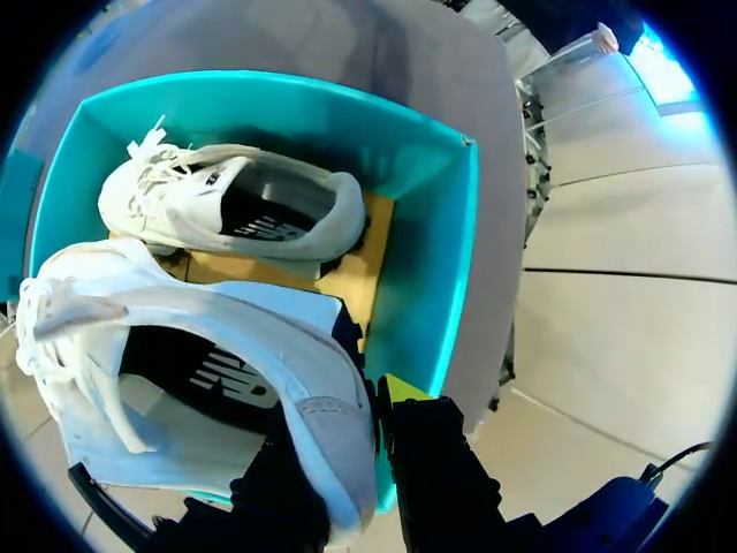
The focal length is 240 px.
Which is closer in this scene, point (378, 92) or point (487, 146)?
point (378, 92)

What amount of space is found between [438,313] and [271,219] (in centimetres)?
15.6

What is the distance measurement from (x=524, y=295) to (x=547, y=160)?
1.160 m

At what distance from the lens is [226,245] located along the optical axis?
0.142 m

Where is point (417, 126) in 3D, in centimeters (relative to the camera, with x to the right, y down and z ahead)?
(3.3, -10.1, 13.1)

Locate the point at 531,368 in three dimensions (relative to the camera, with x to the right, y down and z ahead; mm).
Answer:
(928, 482, 1079)

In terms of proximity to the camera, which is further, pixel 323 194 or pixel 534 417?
pixel 534 417

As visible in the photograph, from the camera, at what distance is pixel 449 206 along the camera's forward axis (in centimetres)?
15.7

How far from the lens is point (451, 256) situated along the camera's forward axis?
147 millimetres

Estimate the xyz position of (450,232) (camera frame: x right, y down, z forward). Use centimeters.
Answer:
(5.6, -3.3, 15.2)

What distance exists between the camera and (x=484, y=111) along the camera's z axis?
312 mm

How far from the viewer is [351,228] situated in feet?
0.493

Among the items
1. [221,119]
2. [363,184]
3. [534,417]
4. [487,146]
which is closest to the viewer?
[221,119]

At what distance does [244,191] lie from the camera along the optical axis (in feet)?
0.618

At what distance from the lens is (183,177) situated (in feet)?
0.430

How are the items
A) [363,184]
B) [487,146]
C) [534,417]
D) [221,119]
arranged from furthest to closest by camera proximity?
[534,417] > [487,146] > [363,184] > [221,119]

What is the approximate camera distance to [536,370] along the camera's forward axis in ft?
3.409

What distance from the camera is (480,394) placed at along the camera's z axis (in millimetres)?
330

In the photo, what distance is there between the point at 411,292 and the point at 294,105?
164 mm

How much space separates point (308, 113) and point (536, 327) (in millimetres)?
1345

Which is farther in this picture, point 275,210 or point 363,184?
point 363,184

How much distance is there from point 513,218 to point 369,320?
281mm

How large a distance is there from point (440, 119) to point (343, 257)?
25.3cm
